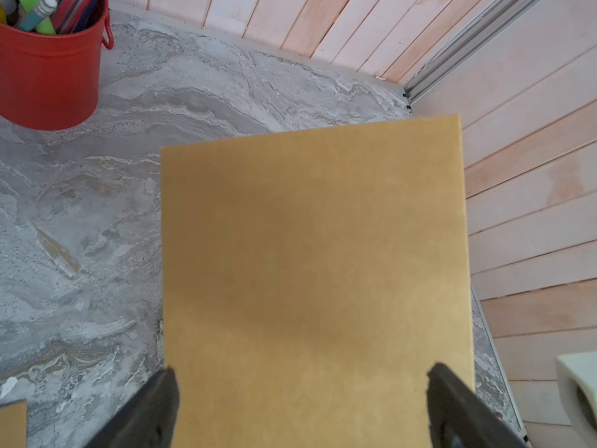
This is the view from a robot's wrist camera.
> Is the red pencil bucket at (37,72) further left than the gripper is? True or false?
True.
> How far ahead of the fingertips, in the direction they point, is the red pencil bucket at (37,72)? A rough figure will do. Say it as you would aloud.
Twenty centimetres.
> In the robot's wrist image, does the tool tip move up or down to aim at the red pencil bucket at (37,72)?
Up.
